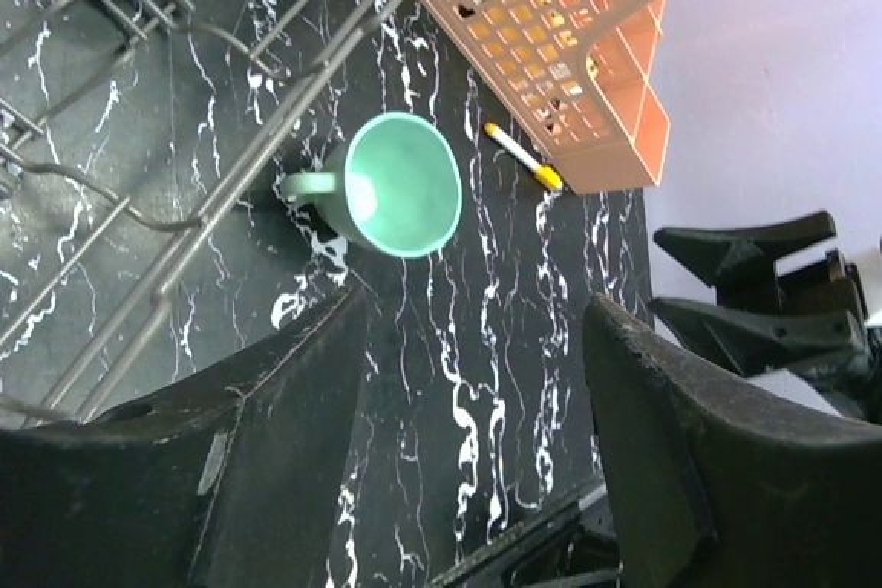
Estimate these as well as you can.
From the camera's view, does the gripper sit left or right of the pale teal ceramic cup near (386, 190)? Return JSON. Answer: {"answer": "right"}
Which lateral direction should the end effector move to line up with the dish rack near (144, 6)? Return JSON. Answer: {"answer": "left"}
quick one: in the image, would the dish rack near (144, 6) go down or up to get to the pale teal ceramic cup near (386, 190)? Return JSON. Answer: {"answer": "down"}
